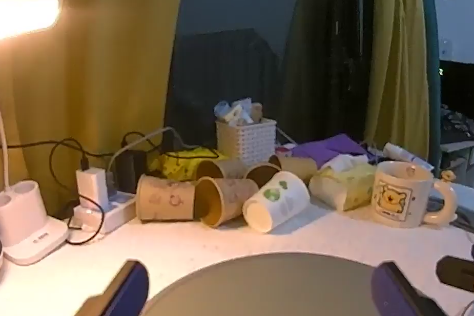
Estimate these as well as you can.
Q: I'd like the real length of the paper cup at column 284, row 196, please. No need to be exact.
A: About 0.10 metres.
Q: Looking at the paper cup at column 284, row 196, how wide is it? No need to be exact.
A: About 0.06 metres.
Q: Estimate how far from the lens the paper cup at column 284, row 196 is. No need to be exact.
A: About 0.44 metres.
